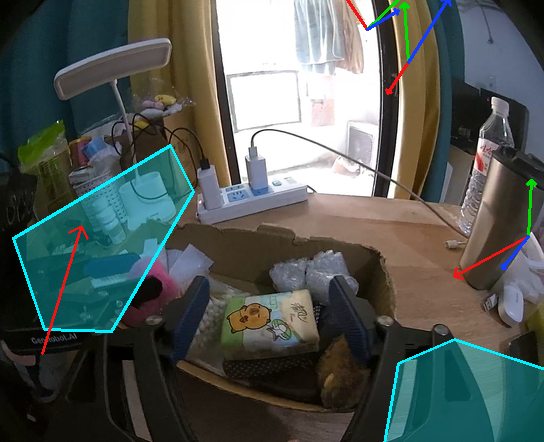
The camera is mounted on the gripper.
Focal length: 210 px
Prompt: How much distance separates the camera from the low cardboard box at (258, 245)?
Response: 194 millimeters.

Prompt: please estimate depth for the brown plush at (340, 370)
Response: 84 millimeters.

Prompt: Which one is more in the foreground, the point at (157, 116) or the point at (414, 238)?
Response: The point at (414, 238).

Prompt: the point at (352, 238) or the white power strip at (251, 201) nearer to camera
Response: The point at (352, 238).

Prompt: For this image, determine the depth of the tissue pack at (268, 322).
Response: 128 millimeters.

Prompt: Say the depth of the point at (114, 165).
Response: 324 millimeters.

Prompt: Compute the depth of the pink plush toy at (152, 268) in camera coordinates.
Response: 164 millimeters.

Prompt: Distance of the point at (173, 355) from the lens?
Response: 60 millimeters.

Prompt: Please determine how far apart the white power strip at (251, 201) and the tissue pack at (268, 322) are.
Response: 232 millimeters.

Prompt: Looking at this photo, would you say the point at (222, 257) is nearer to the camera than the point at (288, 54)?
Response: Yes.

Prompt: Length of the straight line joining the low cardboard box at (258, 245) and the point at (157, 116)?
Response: 376 millimeters.

